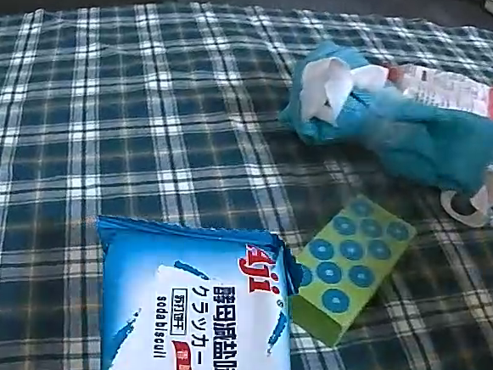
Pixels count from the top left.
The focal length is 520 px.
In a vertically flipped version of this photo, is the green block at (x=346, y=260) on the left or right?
right
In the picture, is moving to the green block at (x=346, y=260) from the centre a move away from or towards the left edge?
away from
